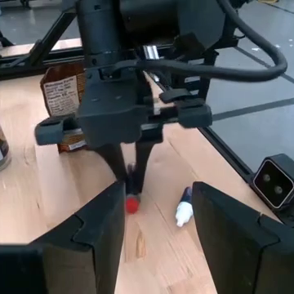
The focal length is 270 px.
Which direction along each gripper axis, and how far, to get the fingertips on the red cap seen at (133, 203)? Report lengths in millimeters. Use a full sentence.
The end effector reaches the red cap seen at (133, 203) with its fingertips after moving 14 mm left, 103 mm down and 161 mm forward.
